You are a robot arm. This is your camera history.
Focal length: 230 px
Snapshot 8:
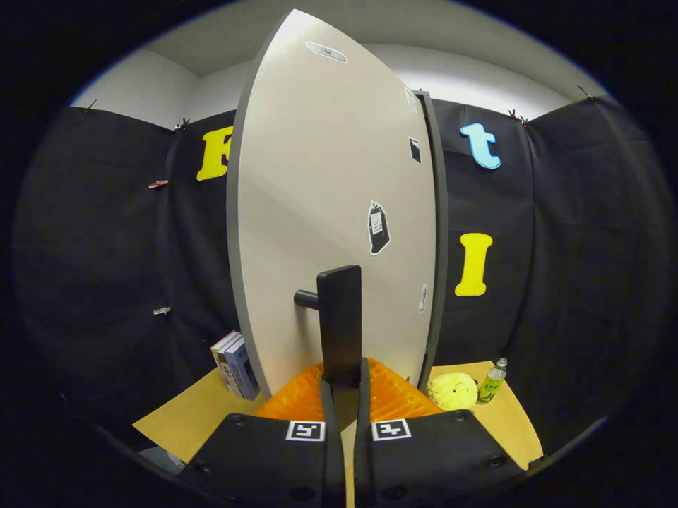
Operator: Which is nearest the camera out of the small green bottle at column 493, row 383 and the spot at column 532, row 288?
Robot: the small green bottle at column 493, row 383
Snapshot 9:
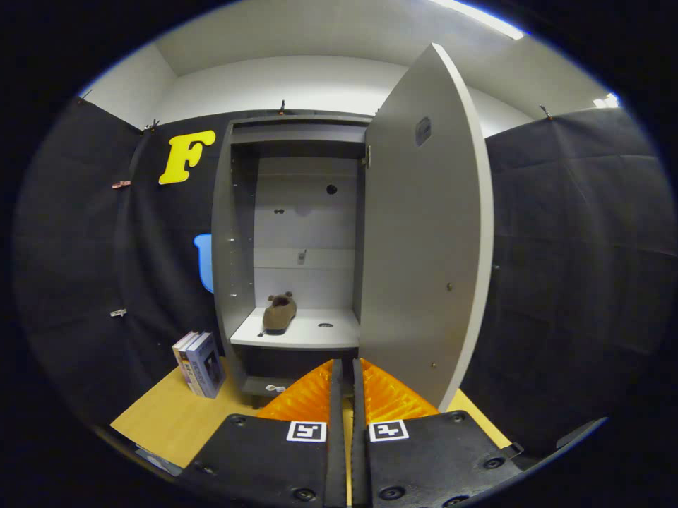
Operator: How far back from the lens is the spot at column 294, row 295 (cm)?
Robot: ~79.6 cm
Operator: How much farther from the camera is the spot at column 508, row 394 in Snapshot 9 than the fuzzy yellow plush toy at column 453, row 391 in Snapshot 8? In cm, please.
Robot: 23.8 cm
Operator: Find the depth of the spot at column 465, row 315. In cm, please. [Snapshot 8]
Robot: ~84.6 cm
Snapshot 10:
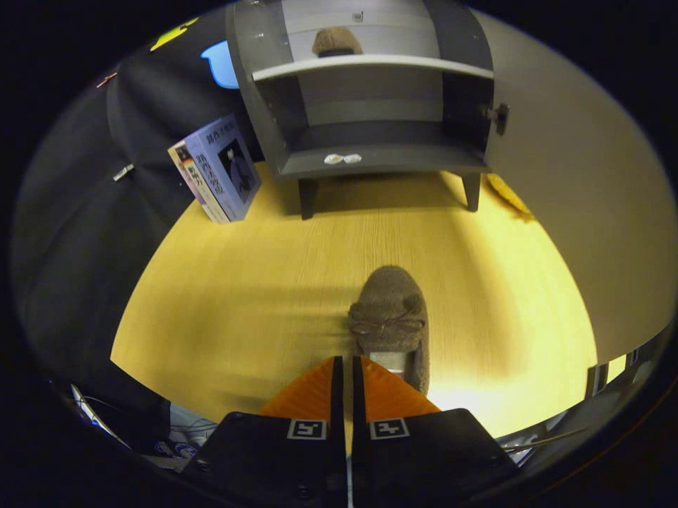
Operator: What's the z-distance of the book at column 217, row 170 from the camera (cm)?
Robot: ~38.7 cm
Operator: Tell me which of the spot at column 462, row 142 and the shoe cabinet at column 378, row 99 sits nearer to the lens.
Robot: the spot at column 462, row 142
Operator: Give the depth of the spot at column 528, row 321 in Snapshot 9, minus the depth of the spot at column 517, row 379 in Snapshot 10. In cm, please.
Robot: 52.0 cm
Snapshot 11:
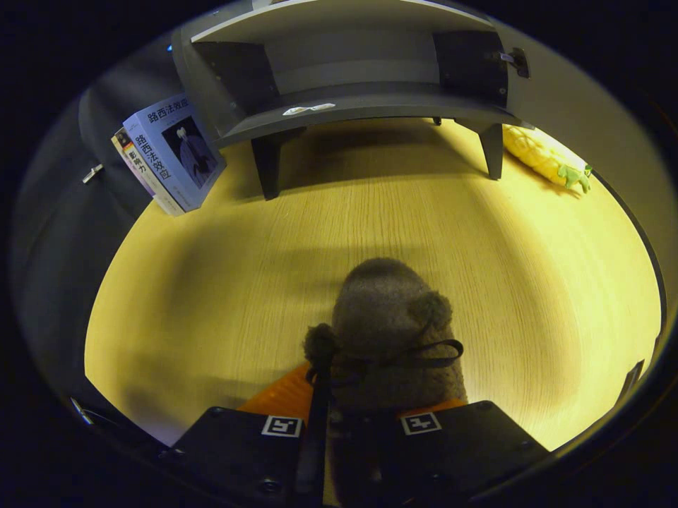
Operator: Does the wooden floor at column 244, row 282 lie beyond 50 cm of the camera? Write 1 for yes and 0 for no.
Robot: 0
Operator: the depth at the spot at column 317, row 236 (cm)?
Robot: ~24.7 cm
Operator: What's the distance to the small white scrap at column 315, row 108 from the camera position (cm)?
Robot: ~21.7 cm
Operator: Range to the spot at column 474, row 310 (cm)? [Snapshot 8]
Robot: ~83.8 cm
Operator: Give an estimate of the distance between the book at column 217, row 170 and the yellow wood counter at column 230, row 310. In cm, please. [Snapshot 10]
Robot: ~30.6 cm
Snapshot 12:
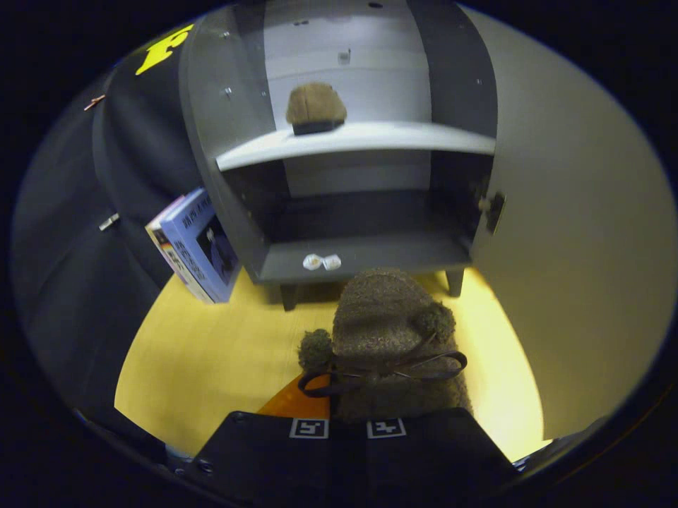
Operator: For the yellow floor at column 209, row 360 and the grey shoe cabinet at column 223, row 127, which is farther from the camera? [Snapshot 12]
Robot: the yellow floor
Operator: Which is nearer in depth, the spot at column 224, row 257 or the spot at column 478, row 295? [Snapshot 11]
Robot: the spot at column 478, row 295
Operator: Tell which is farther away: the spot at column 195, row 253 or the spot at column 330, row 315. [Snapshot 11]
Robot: the spot at column 195, row 253
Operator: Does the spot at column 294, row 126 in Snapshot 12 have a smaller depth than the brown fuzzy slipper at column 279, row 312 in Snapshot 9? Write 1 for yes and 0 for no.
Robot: 1
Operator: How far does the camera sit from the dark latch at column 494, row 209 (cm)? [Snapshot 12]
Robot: ~24.4 cm
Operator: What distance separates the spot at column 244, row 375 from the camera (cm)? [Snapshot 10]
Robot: ~25.8 cm
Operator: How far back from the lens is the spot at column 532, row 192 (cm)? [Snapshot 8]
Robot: ~73.6 cm
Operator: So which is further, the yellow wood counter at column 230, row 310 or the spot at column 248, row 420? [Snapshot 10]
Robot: the yellow wood counter at column 230, row 310
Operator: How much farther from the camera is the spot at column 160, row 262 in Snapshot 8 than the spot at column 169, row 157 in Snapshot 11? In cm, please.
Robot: 63.4 cm
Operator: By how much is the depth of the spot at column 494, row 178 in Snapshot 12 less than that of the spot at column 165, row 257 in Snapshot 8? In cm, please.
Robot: 68.7 cm
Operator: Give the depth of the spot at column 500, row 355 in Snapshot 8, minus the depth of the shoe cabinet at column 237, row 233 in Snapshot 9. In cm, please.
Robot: 21.9 cm
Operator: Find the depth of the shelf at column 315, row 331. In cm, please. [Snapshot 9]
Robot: ~60.9 cm
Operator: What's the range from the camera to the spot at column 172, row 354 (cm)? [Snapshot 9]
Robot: ~80.3 cm
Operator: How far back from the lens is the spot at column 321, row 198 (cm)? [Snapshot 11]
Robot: ~28.7 cm
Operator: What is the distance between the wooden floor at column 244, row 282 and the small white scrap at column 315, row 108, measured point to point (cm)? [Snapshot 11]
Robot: ~23.8 cm
